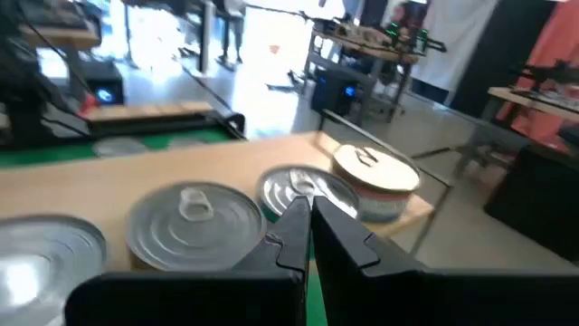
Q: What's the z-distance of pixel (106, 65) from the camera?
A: 6.4 feet.
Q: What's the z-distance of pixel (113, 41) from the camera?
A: 12.1 feet.
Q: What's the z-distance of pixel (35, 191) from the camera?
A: 0.7 feet.
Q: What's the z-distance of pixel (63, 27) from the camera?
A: 4.2 feet.
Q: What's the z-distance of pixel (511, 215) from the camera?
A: 7.1 feet.
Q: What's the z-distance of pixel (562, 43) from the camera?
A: 11.4 feet.
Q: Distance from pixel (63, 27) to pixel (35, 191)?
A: 4.8 feet.
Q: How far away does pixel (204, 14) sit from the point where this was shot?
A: 11.8 feet.
